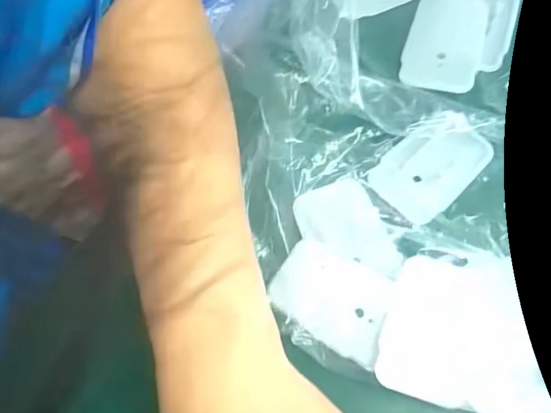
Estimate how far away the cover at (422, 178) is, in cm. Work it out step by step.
Edge pixels: (475, 132), (399, 214)
Real size ≈ 6.4 cm
Size in pixels = √((475 − 399)² + (214 − 132)²) = 112 px
Focal length ≈ 480 px
Depth = focal length × real size ÷ size in pixels = 480 × 6.4 ÷ 112 = 27.4 cm
